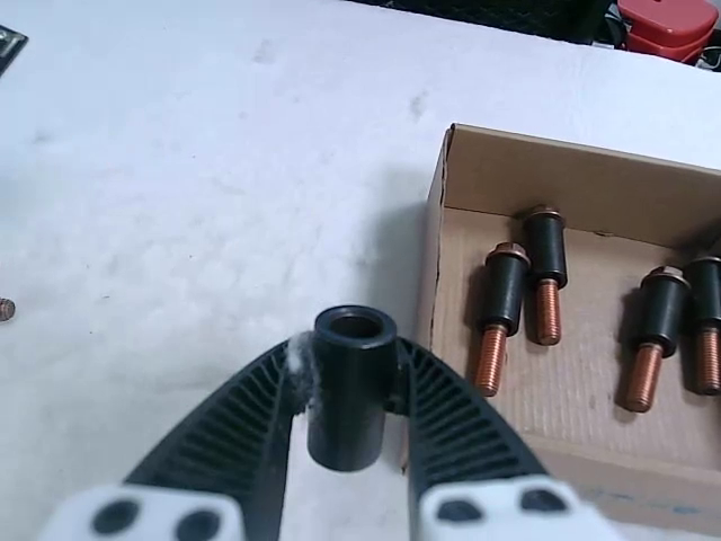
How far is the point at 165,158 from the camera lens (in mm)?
291

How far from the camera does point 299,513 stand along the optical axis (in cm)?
18.3

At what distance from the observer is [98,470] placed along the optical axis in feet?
0.607

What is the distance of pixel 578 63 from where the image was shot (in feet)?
1.352

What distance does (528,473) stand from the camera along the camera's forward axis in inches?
3.34

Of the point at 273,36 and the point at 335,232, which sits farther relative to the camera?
the point at 273,36

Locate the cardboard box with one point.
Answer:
(563,169)

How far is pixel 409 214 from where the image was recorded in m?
0.284

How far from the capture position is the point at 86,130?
11.76 inches

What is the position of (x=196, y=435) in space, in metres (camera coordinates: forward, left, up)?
(0.093, 0.031, -0.030)

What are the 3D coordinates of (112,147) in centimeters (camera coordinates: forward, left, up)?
(29.3, 14.8, 7.1)

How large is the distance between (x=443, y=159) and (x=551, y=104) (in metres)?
0.186

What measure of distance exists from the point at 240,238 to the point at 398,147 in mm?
121

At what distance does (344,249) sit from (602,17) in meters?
0.536

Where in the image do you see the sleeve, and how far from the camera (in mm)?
(353, 395), 118 mm

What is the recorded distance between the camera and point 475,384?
0.677ft

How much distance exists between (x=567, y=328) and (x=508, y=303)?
38 mm

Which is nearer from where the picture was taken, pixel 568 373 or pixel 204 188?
pixel 568 373

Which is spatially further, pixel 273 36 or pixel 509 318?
pixel 273 36
